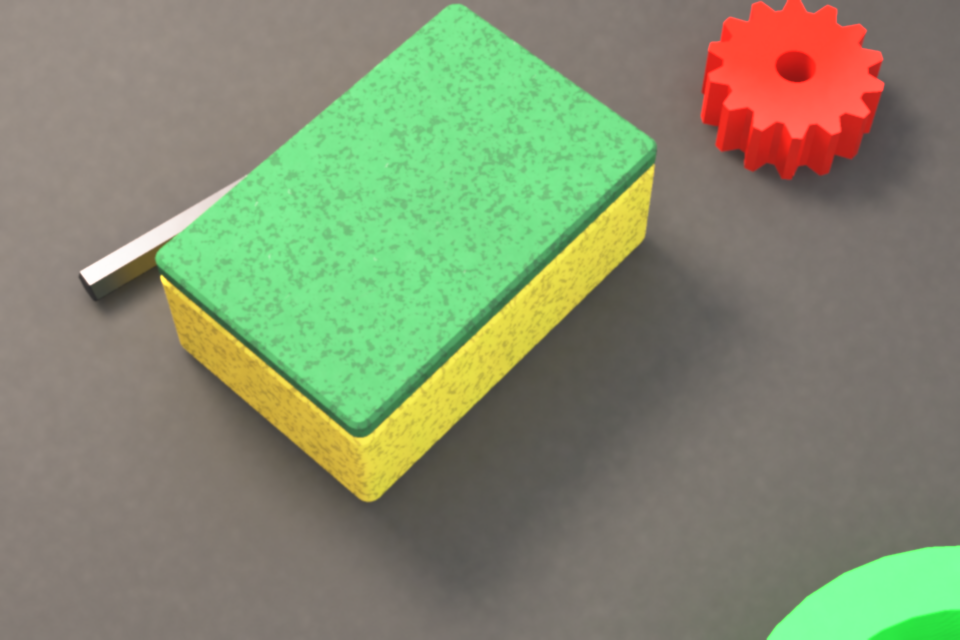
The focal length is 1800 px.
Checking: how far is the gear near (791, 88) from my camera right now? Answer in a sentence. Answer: Measured from the camera, the gear near (791, 88) is 16.3 in away.
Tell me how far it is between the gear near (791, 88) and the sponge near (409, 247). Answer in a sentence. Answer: The Euclidean distance from the gear near (791, 88) to the sponge near (409, 247) measures 4.1 in.
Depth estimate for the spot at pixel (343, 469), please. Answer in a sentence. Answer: Measured from the camera, the spot at pixel (343, 469) is 14.6 in away.
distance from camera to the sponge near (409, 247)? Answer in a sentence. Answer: From the lens, the sponge near (409, 247) is about 14.5 in away.
